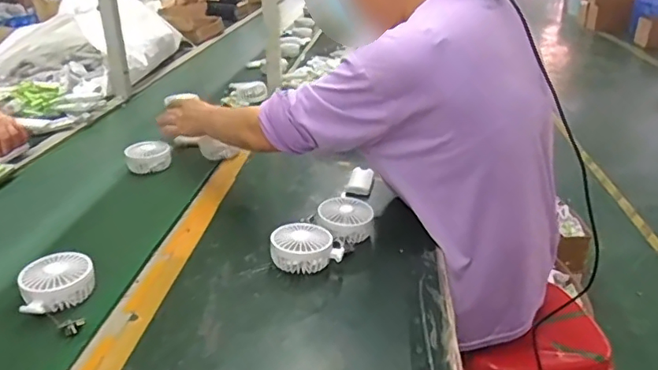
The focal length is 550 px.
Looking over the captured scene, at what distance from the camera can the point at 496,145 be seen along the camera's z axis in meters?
0.830

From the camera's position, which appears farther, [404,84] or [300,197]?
[300,197]

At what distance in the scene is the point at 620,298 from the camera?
1.714m

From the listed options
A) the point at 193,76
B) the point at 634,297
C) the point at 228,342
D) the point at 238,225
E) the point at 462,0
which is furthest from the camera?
the point at 193,76

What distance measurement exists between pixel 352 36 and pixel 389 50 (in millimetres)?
199

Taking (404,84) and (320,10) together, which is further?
(320,10)

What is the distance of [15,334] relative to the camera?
0.656 metres

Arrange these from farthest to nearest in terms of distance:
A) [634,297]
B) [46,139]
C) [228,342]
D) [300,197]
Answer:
1. [634,297]
2. [46,139]
3. [300,197]
4. [228,342]

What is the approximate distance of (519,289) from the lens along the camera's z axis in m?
0.926

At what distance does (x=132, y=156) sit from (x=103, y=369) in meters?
0.574

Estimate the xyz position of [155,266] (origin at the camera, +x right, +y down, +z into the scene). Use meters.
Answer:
(-0.245, 0.115, 0.776)

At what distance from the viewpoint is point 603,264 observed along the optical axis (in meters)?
1.809

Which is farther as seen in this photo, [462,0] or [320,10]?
[320,10]

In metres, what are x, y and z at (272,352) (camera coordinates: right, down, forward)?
(-0.066, 0.193, 0.634)

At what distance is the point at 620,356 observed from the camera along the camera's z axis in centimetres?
148.4

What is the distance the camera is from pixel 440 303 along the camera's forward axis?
72.5 cm

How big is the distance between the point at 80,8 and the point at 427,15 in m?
1.716

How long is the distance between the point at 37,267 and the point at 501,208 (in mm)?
676

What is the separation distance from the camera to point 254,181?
1.032 metres

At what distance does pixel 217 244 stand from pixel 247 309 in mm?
165

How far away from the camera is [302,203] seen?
38.08 inches

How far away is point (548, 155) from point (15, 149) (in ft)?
3.471

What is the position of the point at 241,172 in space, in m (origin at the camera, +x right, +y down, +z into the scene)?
(-0.169, -0.024, 1.059)
